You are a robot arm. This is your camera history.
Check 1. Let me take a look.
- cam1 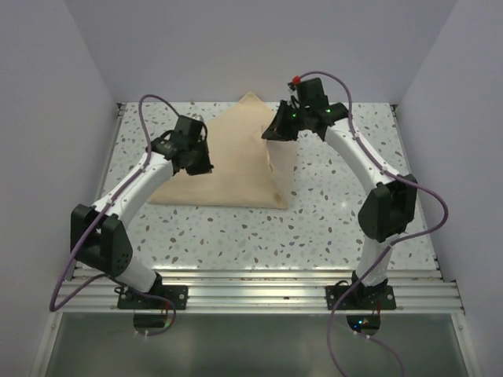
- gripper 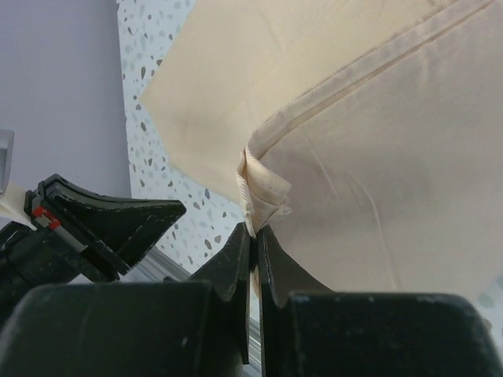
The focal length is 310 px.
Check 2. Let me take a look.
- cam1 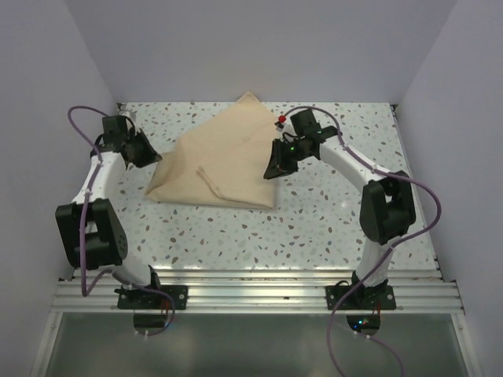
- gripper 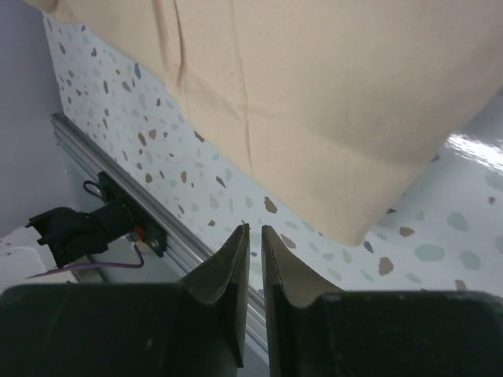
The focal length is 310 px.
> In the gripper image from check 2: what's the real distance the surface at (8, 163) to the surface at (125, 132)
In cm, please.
The surface at (8, 163) and the surface at (125, 132) sit about 36.3 centimetres from each other.
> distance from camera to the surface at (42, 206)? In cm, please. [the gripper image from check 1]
The depth of the surface at (42, 206) is 22.7 centimetres.
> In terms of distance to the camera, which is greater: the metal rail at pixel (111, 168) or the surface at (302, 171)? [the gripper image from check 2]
Checking the metal rail at pixel (111, 168) against the surface at (302, 171), the farther from the camera turns out to be the metal rail at pixel (111, 168).
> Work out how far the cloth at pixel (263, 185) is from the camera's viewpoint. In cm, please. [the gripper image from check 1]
The camera depth at the cloth at pixel (263, 185) is 13.6 centimetres.
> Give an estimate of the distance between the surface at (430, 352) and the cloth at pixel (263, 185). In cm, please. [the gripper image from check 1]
A straight line from the surface at (430, 352) to the cloth at pixel (263, 185) would be 10.9 centimetres long.
